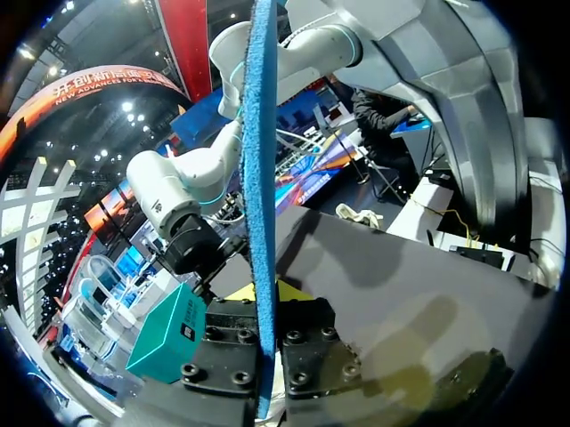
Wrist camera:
What's the z-distance of pixel (240, 68) from the camera? Measure in inches. Roughly is fine.
Roughly 10 inches from the viewpoint.

How far does pixel (378, 342) lie from the point of view of this shot? Measure in inches. Roughly is fine.
8 inches or so.

Distance of pixel (370, 89) from the lens? Measure in inches. Roughly is fine.
Around 14 inches.

How far is it from pixel (240, 68) over to pixel (377, 180)? Measure in inches. Roughly is fine.
It comes to 83 inches.

Give an estimate of the distance between pixel (378, 342) and pixel (142, 141). Measure in inches. Roughly is fine.
roughly 273 inches

Could you estimate how far pixel (180, 316) is from the camera? Measure in inches. Roughly is fine.
Pixel (180, 316) sits about 19 inches away.

What is the distance between the camera and pixel (185, 178)? Measure in inches. Roughly is fine.
Pixel (185, 178) sits about 14 inches away.

How far into the scene is pixel (377, 180), counting from the camera? Measure in inches. Roughly is fine.
Its depth is about 77 inches.

